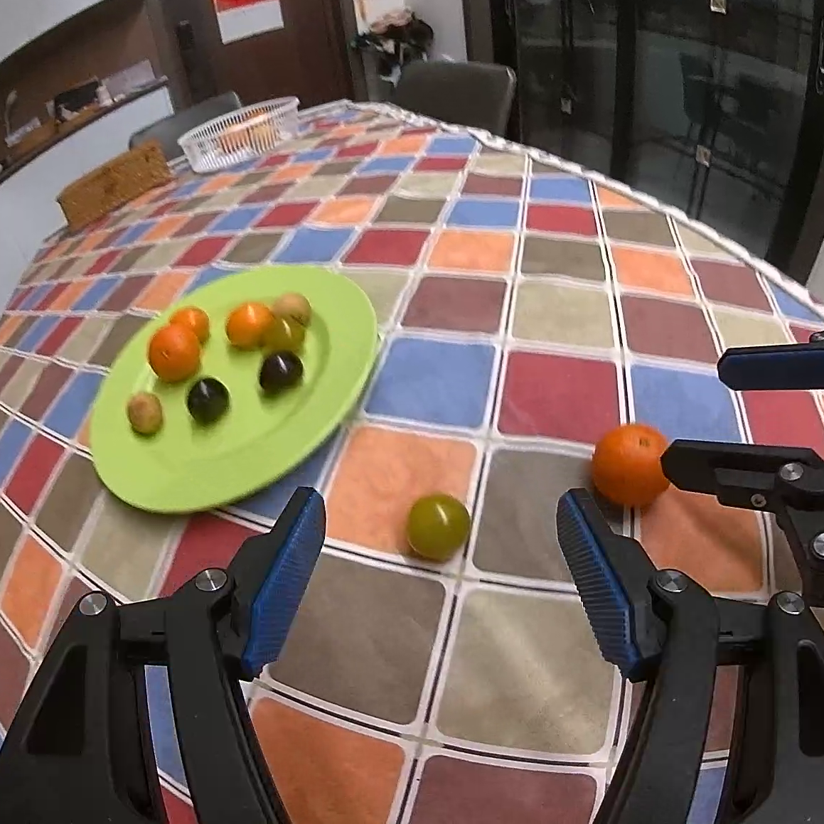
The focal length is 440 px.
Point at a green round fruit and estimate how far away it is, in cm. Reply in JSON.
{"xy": [438, 526], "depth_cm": 17.6}
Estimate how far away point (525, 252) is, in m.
0.354
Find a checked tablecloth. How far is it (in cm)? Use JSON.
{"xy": [560, 298], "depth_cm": 30.7}
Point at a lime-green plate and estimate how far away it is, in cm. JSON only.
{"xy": [333, 320], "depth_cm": 28.8}
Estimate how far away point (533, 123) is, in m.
1.681
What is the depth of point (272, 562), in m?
0.083
